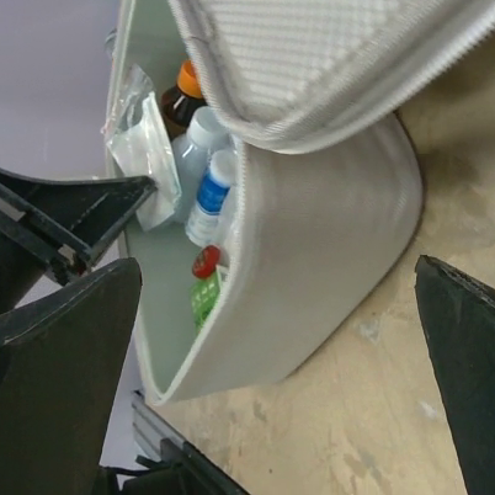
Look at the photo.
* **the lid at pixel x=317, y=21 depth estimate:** 5.5 in
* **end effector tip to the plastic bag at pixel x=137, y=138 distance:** 10.4 in
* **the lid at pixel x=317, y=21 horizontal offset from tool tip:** 0.5 in to the right
